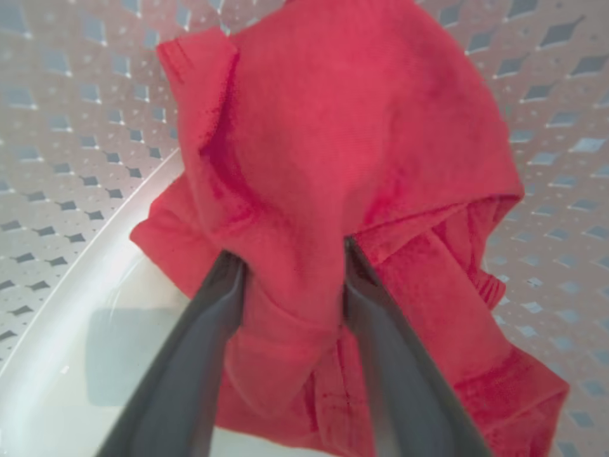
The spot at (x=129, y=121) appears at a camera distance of 116 millimeters.
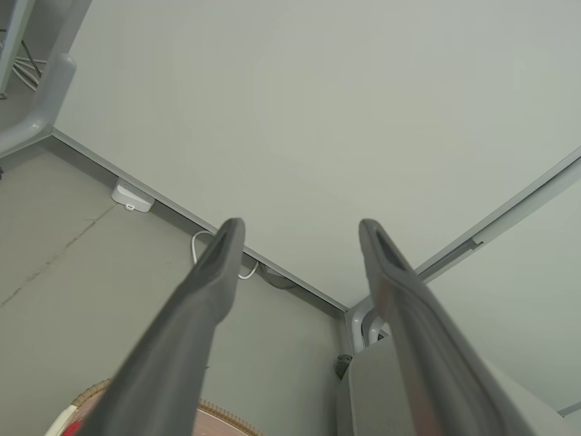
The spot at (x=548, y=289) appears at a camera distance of 880 millimeters.
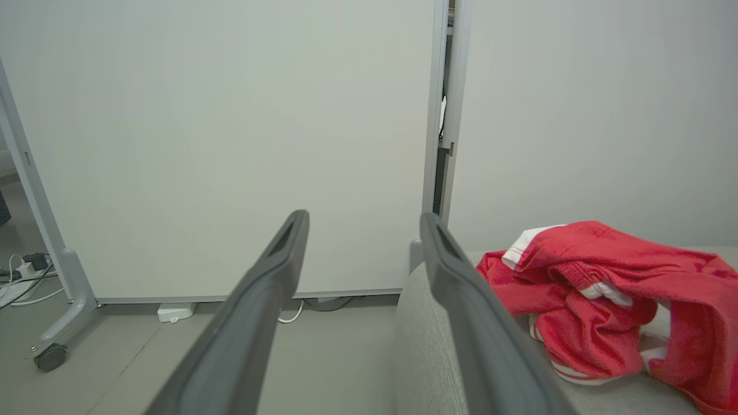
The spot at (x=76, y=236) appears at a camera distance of 716 millimeters.
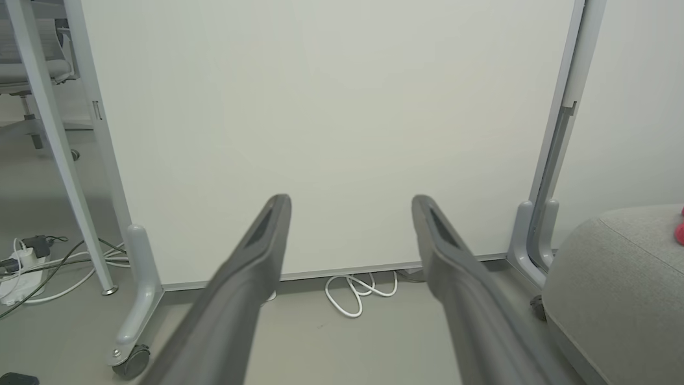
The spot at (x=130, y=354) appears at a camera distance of 635 millimeters.
